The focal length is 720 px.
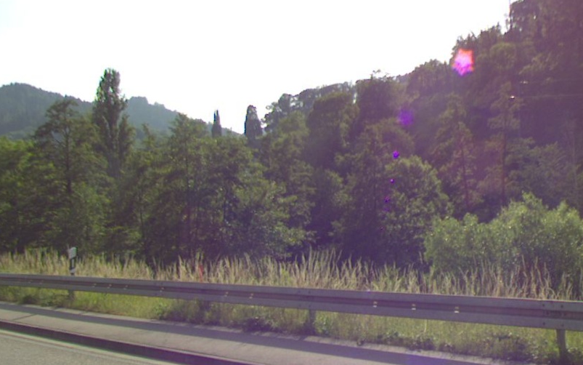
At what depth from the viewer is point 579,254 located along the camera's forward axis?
2354 centimetres

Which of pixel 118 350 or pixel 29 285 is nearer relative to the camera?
pixel 118 350

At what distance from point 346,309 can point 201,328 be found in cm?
267

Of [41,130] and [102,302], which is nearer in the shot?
[102,302]

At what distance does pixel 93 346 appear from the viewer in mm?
11233

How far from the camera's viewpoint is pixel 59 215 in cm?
5274

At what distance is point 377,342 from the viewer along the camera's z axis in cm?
891

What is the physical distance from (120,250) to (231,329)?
3337cm

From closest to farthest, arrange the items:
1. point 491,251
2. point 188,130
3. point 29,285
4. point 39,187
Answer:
1. point 29,285
2. point 491,251
3. point 188,130
4. point 39,187

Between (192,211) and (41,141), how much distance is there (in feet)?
75.0

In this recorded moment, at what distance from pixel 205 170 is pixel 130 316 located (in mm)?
28190

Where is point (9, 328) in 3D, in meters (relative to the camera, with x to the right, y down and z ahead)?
(-5.21, 2.66, 13.98)

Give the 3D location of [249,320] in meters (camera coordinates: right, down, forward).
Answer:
(-0.62, 2.01, 10.87)

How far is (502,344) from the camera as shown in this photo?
796cm

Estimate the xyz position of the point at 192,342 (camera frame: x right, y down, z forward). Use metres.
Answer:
(-1.36, 2.15, 10.06)

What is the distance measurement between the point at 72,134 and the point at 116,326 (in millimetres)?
50089

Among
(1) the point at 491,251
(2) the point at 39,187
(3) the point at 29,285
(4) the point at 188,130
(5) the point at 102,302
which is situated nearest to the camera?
(5) the point at 102,302

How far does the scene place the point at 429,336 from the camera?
8655mm

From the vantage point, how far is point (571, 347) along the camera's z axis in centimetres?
720

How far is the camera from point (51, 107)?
2324 inches

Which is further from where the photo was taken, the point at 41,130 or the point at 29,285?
the point at 41,130

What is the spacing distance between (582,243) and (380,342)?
18689 millimetres

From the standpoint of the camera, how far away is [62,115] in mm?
59482
